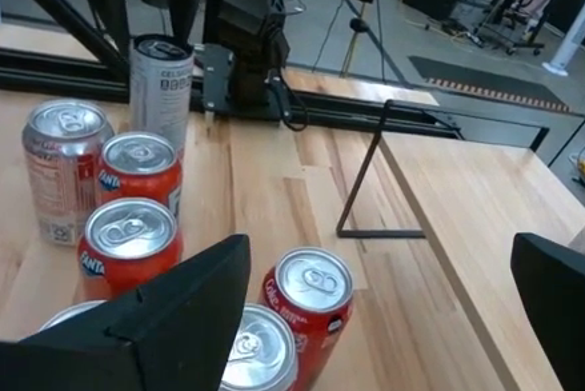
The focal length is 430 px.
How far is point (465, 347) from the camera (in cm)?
43.3
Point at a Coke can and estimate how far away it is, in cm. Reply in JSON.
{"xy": [131, 243], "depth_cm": 27.5}
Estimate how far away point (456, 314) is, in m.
0.47
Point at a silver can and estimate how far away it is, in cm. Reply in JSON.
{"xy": [65, 130], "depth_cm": 33.0}
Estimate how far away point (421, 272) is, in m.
0.50
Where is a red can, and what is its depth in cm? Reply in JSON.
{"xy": [305, 292], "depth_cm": 28.4}
